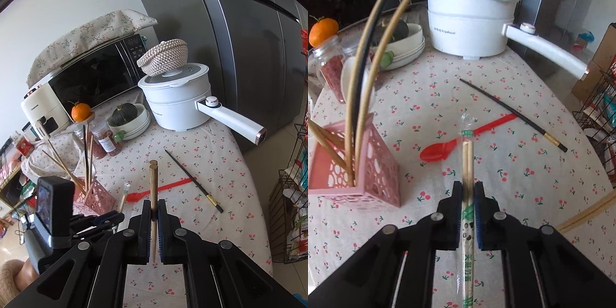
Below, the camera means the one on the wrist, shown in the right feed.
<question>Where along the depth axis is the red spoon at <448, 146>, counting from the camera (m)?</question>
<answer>0.224</answer>
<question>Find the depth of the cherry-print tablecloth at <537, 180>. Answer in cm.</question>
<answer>20.5</answer>
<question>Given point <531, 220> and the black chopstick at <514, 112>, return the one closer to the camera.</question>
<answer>point <531, 220></answer>
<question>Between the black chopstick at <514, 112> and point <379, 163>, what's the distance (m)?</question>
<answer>0.226</answer>
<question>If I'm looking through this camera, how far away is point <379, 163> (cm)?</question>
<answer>14.0</answer>
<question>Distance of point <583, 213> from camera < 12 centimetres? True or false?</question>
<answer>false</answer>
